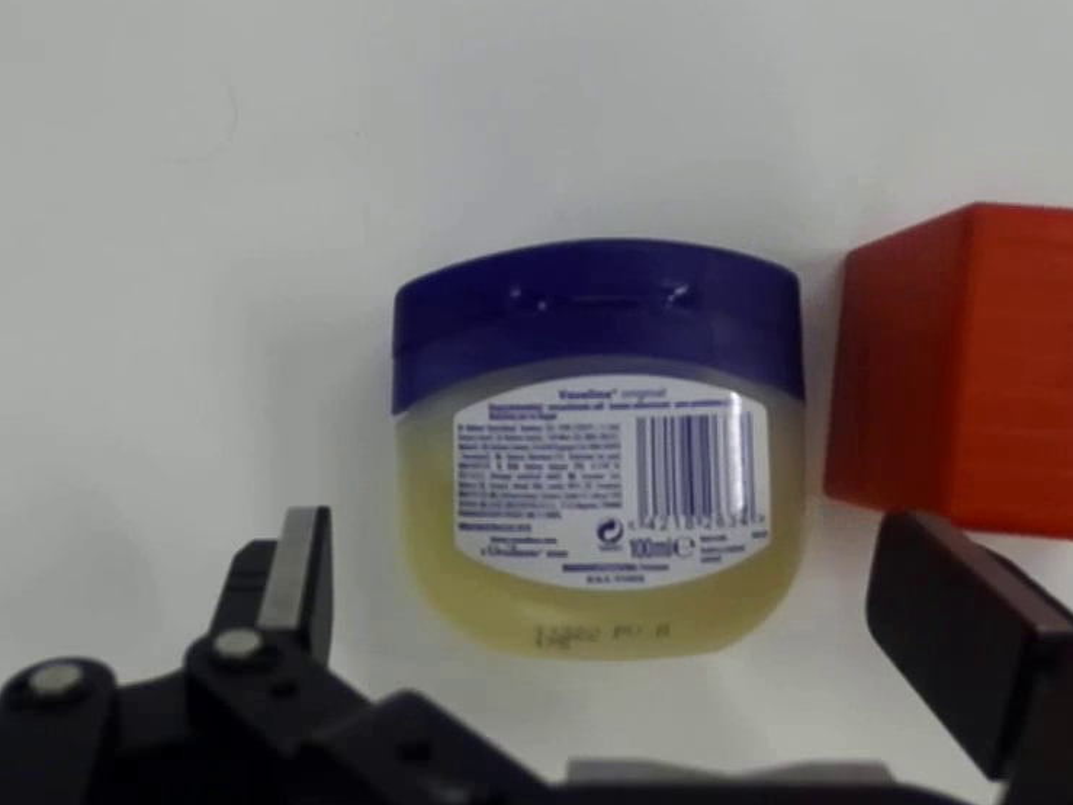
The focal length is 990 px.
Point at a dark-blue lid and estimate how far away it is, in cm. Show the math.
Position in the image: (632, 297)
Edge pixels: (394, 329), (799, 315)
Size in pixels = sqrt((799 - 394)**2 + (329 - 315)**2) = 405 px
True size ~ 6.7 cm
Distance from the camera = focal length * true size / size in pixels = 990 * 6.7 / 405 = 16.4 cm
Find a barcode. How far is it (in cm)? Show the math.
Position in the image: (697, 490)
Edge pixels: (636, 474), (752, 468)
Size in pixels = sqrt((752 - 636)**2 + (474 - 468)**2) = 116 px
True size ~ 1.9 cm
Distance from the camera = focal length * true size / size in pixels = 990 * 1.9 / 116 = 16.2 cm
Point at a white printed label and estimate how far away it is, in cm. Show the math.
Position in the image: (613, 464)
Edge pixels: (456, 482), (768, 482)
Size in pixels = 768 - 456 = 312 px
True size ~ 5.0 cm
Distance from the camera = focal length * true size / size in pixels = 990 * 5.0 / 312 = 15.9 cm
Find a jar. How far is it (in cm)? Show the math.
Position in the image: (594, 355)
Edge pixels: (598, 240), (598, 657)
Size in pixels = 657 - 240 = 417 px
True size ~ 6.8 cm
Distance from the camera = focal length * true size / size in pixels = 990 * 6.8 / 417 = 16.1 cm
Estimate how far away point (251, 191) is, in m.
0.205
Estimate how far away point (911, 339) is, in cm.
16.7
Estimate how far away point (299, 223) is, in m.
0.205
